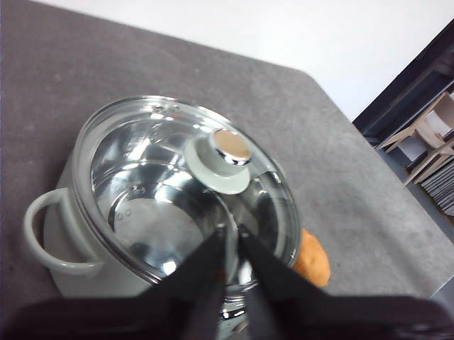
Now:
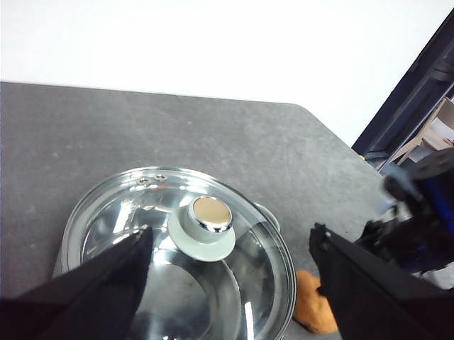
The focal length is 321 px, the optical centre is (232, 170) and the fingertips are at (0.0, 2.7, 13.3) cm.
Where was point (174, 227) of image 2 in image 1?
[190, 155]
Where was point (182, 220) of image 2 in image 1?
[200, 150]
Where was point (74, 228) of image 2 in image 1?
[86, 141]
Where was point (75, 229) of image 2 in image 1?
[88, 139]
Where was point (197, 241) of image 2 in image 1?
[213, 172]
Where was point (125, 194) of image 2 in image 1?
[139, 119]
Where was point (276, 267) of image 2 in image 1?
[280, 216]
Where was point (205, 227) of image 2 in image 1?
[224, 158]
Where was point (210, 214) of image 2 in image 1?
[230, 146]
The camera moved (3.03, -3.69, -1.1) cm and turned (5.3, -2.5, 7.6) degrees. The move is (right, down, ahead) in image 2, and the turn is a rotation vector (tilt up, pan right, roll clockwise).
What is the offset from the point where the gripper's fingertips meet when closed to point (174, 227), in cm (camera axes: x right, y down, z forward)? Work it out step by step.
Match in image 1: (190, 155)
Lens distortion: small
Corrected for the turn = (190, 155) rotated by (-5.3, 2.5, -7.6) degrees = (204, 189)
Disparity in y = 189 − 227 = -38 px
Pixels from centre = 189 − 170 = 19 px
Depth = (focal length × move down − pixels from centre × move ahead) ÷ disparity = (321 × (-3.69) − 19 × (-1.1)) ÷ (-38) = (-1184.49 − (-20.9)) ÷ (-38) = -1163.59 ÷ (-38) = 30.6 cm
Right of the camera = (x − centre x) × depth ÷ focal length = (174 − 232) × 30.6 ÷ 321 = -5.5 cm
Down from the camera = (y − centre y) × depth ÷ focal length = (227 − 170) × 30.6 ÷ 321 = 5.4 cm
From the fingertips = (right, down, depth) − fingertips = (-5.5, 5.4, 30.6) − (0.0, 2.7, 13.3) = (-5.5, 2.7, 17.3) cm
Between the fingers? no
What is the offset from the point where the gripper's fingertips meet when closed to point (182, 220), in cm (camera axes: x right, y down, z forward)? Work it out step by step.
Match in image 1: (200, 150)
Lens distortion: small
Corrected for the turn = (200, 150) rotated by (-5.3, 2.5, -7.6) degrees = (214, 183)
Disparity in y = 183 − 220 = -37 px
Pixels from centre = 183 − 170 = 13 px
Depth = (focal length × move down − pixels from centre × move ahead) ÷ disparity = (321 × (-3.69) − 13 × (-1.1)) ÷ (-37) = (-1184.49 − (-14.3)) ÷ (-37) = -1170.19 ÷ (-37) = 31.6 cm
Right of the camera = (x − centre x) × depth ÷ focal length = (182 − 232) × 31.6 ÷ 321 = -4.9 cm
Down from the camera = (y − centre y) × depth ÷ focal length = (220 − 170) × 31.6 ÷ 321 = 4.9 cm
From the fingertips = (right, down, depth) − fingertips = (-4.9, 4.9, 31.6) − (0.0, 2.7, 13.3) = (-4.9, 2.2, 18.3) cm
Between the fingers? no
